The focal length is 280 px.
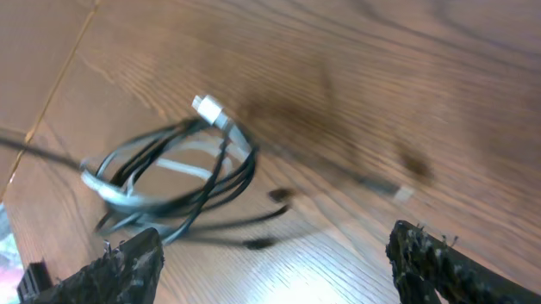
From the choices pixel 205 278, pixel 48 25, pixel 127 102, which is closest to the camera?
pixel 205 278

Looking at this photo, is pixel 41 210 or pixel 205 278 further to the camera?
pixel 41 210

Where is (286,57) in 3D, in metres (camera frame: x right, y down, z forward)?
(0.020, -0.119, 0.351)

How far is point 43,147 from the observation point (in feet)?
2.254

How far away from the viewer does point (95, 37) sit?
2.244 feet

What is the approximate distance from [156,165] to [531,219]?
43.4cm

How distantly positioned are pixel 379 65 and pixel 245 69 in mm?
178

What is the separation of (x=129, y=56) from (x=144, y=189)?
0.300 meters

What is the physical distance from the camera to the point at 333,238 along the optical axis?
268 millimetres

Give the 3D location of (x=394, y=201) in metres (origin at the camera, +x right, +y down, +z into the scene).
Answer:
(0.110, 0.044, 0.248)

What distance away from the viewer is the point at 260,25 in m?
0.388

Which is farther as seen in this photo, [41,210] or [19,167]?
[19,167]

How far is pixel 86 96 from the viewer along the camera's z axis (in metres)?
0.626

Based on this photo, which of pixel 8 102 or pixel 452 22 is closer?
pixel 452 22

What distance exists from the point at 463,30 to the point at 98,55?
710mm

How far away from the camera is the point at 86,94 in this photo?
629mm

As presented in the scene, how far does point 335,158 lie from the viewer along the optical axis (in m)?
0.286

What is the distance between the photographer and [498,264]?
0.666ft

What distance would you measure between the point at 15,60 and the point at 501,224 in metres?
0.967

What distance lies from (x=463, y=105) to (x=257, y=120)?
0.698 ft

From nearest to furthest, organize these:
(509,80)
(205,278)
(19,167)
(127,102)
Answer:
(509,80) → (205,278) → (127,102) → (19,167)

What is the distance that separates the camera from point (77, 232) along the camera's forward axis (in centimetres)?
51.1

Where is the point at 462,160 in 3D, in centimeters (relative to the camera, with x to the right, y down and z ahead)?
(15.7, 0.7, 23.0)
